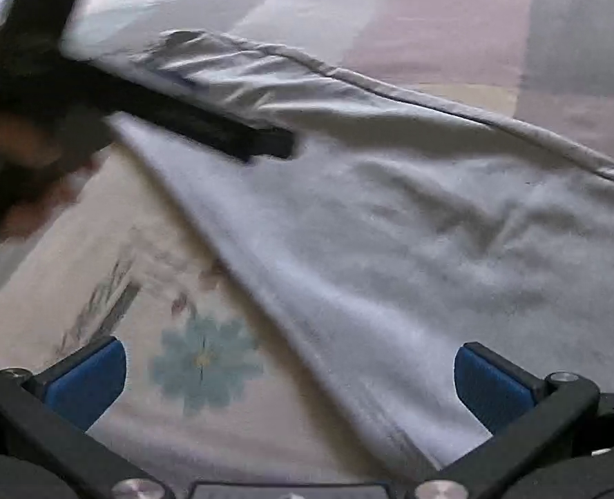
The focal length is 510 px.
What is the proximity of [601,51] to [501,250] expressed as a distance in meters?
0.254

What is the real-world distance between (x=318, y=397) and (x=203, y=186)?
0.199 m

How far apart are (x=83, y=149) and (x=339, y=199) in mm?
175

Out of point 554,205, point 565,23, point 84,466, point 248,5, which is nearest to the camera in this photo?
point 84,466

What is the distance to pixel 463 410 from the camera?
0.767ft

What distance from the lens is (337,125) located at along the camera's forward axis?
39.1cm

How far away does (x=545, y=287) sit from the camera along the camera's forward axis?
0.262 meters

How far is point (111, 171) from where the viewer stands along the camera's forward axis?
17.06 inches

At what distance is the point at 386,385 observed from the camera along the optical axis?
25.4 centimetres

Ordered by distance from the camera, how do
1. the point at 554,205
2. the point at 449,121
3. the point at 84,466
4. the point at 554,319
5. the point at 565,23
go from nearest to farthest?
1. the point at 84,466
2. the point at 554,319
3. the point at 554,205
4. the point at 449,121
5. the point at 565,23

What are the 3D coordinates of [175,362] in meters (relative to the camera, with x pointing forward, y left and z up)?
(0.293, 0.077, -0.067)

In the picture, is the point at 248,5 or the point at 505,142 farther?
the point at 248,5

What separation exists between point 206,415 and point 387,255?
14.0cm

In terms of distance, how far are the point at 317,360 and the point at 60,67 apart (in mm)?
195

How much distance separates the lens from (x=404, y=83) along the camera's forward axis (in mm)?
414

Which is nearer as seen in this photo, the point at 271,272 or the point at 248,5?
the point at 271,272

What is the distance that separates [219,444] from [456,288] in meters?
0.153

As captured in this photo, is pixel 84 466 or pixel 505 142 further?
pixel 505 142

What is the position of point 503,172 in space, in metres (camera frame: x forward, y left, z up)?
(0.321, -0.130, 0.050)

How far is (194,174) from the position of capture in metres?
0.401

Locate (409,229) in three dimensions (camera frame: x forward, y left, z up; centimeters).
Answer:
(31.4, -6.4, 1.2)

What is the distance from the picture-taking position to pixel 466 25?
45.6 centimetres

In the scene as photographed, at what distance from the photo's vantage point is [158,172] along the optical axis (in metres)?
0.412
